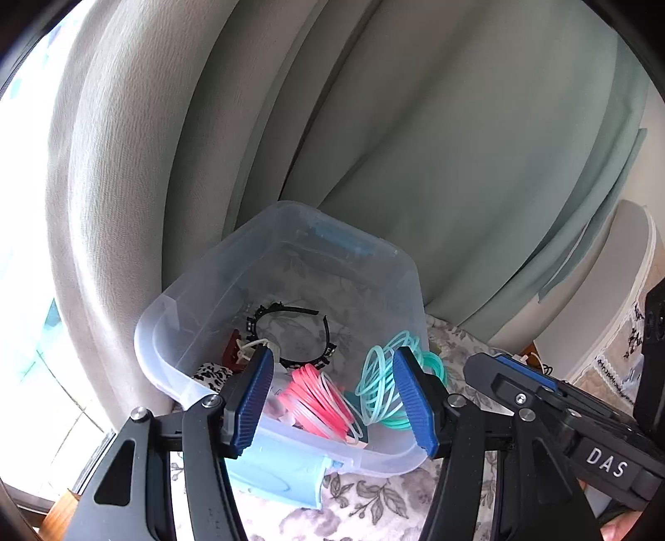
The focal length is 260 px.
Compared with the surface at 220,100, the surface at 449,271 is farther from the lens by 34 cm.
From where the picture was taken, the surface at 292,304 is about 42 cm away.
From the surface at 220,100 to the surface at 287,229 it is 22 cm.
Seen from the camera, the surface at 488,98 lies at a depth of 25 cm.
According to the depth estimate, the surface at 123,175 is 8 cm from the camera.
